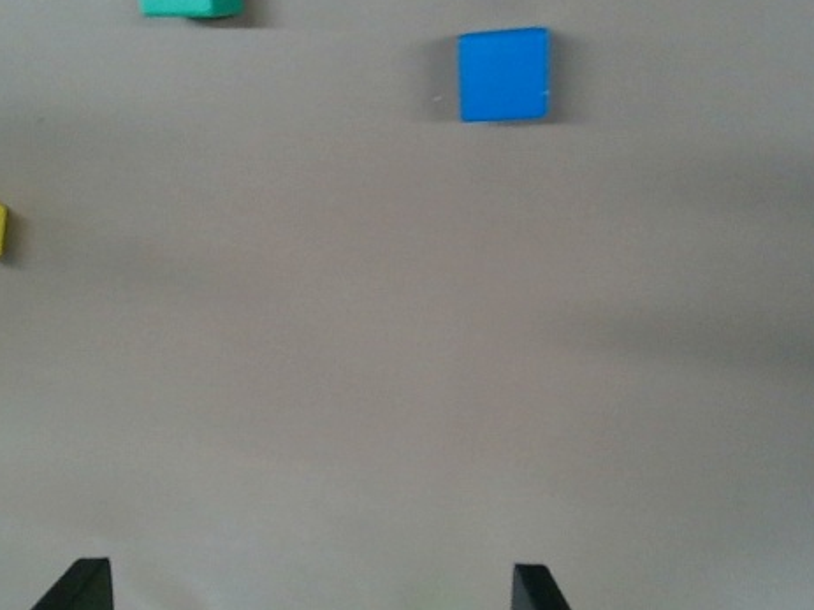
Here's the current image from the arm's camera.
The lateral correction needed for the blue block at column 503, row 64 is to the right.
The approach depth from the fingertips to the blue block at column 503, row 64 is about 24.9 cm.
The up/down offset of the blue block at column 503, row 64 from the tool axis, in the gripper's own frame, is 18.6 cm up.
